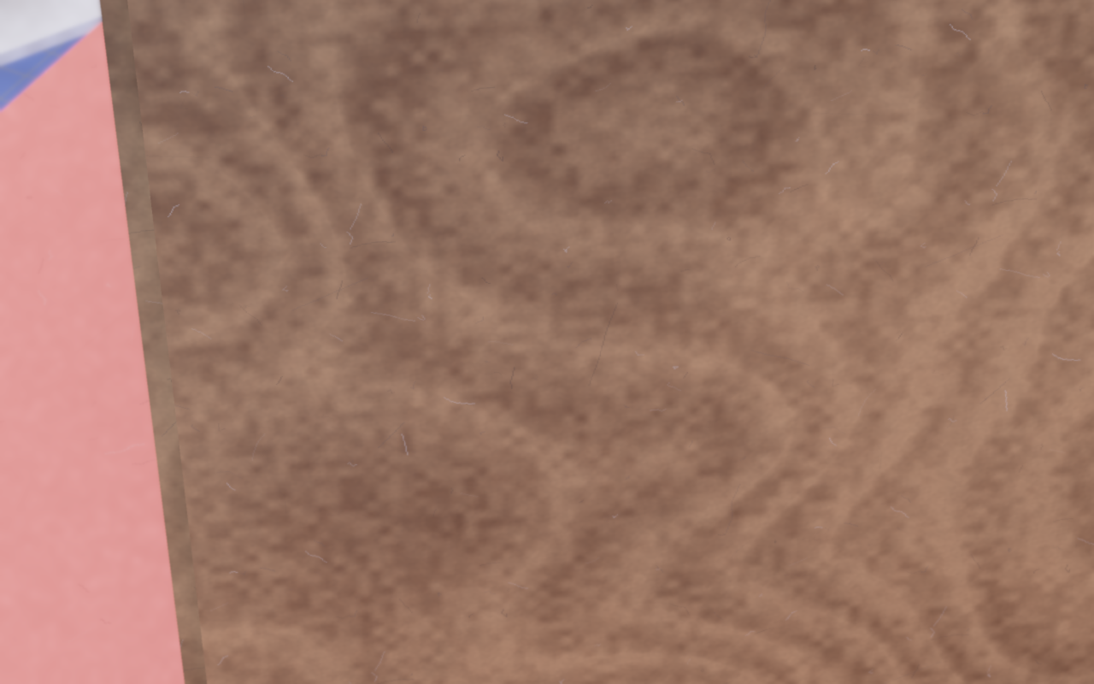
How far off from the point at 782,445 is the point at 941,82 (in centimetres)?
6.0

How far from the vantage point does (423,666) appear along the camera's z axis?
0.384 m

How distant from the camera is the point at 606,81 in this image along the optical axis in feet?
1.052

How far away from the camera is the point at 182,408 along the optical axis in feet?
1.139

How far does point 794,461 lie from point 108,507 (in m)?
0.198

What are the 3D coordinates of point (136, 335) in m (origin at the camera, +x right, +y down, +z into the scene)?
(-0.084, -0.001, 0.561)

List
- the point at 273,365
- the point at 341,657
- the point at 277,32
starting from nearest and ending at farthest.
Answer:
the point at 277,32
the point at 273,365
the point at 341,657

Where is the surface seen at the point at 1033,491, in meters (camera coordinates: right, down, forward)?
(0.066, 0.020, 0.374)

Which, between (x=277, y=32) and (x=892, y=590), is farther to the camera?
(x=892, y=590)

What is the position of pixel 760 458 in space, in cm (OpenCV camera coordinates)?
(2.8, 1.5, 36.4)

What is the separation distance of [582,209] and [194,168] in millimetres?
47

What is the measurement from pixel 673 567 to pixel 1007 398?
51 mm

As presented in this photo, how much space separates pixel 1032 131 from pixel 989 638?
9.1 centimetres

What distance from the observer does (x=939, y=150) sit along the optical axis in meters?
0.333

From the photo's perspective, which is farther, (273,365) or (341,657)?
(341,657)

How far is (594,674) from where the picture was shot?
1.276ft

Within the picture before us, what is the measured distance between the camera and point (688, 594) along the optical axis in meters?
0.380

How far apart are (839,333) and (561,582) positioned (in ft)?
0.180

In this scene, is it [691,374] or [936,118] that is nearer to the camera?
[936,118]

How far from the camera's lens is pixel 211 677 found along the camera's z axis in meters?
0.381

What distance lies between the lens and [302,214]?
1.078ft

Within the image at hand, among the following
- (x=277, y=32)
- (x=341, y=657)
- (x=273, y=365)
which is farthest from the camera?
(x=341, y=657)

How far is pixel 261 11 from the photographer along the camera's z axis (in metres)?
0.309
